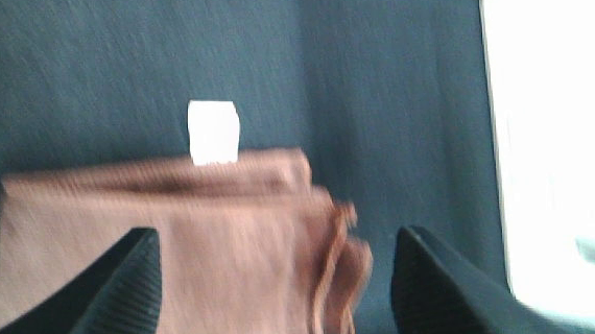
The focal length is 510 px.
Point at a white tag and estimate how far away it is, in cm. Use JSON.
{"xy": [212, 119], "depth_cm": 25.6}
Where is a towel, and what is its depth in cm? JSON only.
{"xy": [265, 271], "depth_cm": 27.7}
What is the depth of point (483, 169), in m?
0.462
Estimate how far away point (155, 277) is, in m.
0.113
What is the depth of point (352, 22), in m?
0.344
